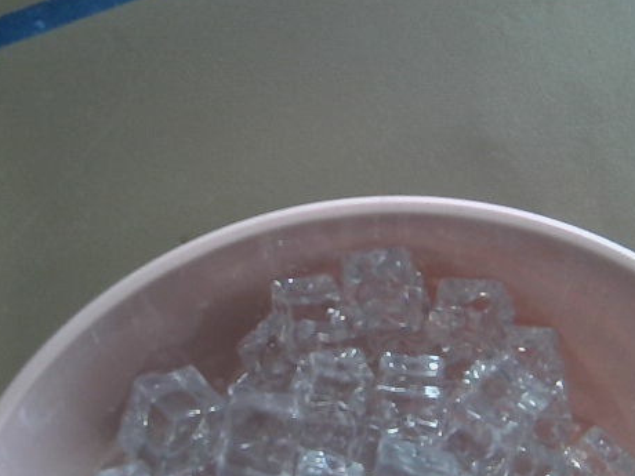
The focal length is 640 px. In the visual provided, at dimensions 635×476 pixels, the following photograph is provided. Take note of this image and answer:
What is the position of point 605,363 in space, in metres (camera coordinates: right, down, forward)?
(0.087, 0.038, 0.194)

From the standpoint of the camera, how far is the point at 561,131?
0.739 ft

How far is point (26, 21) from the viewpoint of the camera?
223 millimetres

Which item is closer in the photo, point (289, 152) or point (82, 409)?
point (82, 409)

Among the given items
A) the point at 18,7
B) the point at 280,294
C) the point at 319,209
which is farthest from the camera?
the point at 18,7

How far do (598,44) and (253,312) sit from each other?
0.493 ft

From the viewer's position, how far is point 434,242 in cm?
16.5

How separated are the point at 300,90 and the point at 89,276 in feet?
0.33

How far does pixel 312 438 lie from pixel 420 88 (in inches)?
4.83

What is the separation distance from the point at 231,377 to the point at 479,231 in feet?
0.30

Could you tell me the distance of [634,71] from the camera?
0.23 metres

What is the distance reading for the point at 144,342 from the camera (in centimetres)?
17.6

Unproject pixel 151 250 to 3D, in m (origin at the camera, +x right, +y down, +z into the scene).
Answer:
(-0.059, 0.004, 0.226)

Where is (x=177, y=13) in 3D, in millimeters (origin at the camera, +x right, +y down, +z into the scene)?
(-49, -79, 223)

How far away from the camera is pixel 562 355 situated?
0.19 m

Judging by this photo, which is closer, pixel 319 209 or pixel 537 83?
pixel 319 209

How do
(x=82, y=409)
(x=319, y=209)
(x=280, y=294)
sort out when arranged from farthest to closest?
(x=280, y=294) > (x=82, y=409) > (x=319, y=209)

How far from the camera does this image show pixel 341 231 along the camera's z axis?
145 millimetres

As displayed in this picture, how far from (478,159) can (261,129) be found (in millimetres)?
77

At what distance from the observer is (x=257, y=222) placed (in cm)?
12.8

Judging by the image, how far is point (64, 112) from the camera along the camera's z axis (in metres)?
0.22

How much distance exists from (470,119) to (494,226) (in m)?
0.10
